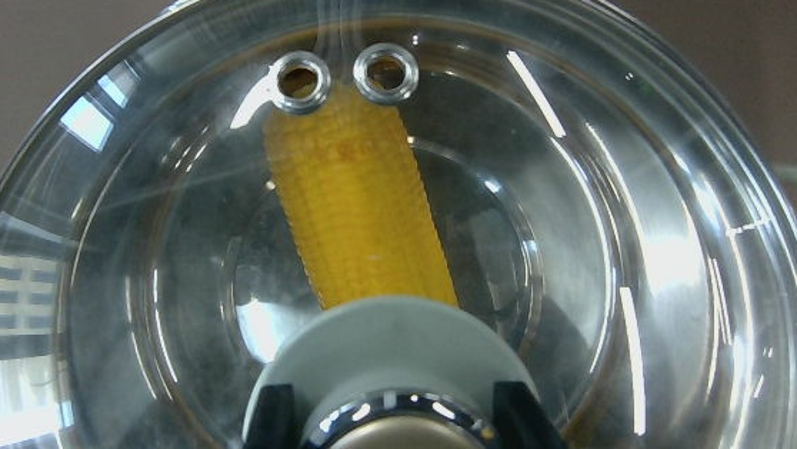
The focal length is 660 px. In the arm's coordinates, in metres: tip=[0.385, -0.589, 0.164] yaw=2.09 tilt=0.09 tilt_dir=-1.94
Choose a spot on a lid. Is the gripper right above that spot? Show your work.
Lid: at (612, 225)
Going straight down, the gripper lands at: (393, 418)
Gap right in the image ≈ 0.080 m
Gap up in the image ≈ 0.037 m
Image right, in the arm's axes = (cos(yaw), sin(yaw)) = (cos(2.09), sin(2.09)) = (-0.496, 0.868)
Image up, in the arm's axes = (-sin(yaw), cos(yaw)) = (-0.868, -0.496)
Move = gap right · image right + gap up · image up = 0.080 · (-0.496, 0.868) + 0.037 · (-0.868, -0.496) = (-0.072, 0.051) m
New position = tip + move = (0.385, -0.589) + (-0.072, 0.051) = (0.313, -0.538) m
Length of the move = √((-0.072)² + 0.051²) = 0.088 m
Lined up (within 0.02 m)? 0.088 ≥ 0.02, so no
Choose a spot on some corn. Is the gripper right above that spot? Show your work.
Corn: at (344, 173)
Going straight down, the gripper lands at: (393, 418)
Gap right in the image ≈ -0.014 m
Gap up in the image ≈ 0.058 m
Image right, in the arm's axes = (cos(yaw), sin(yaw)) = (cos(2.09), sin(2.09)) = (-0.496, 0.868)
Image up, in the arm's axes = (-sin(yaw), cos(yaw)) = (-0.868, -0.496)
Move = gap right · image right + gap up · image up = -0.014 · (-0.496, 0.868) + 0.058 · (-0.868, -0.496) = (-0.043, -0.041) m
New position = tip + move = (0.385, -0.589) + (-0.043, -0.041) = (0.342, -0.630) m
Length of the move = √((-0.043)² + (-0.041)²) = 0.059 m
Lined up (within 0.02 m)? 0.059 ≥ 0.02, so no
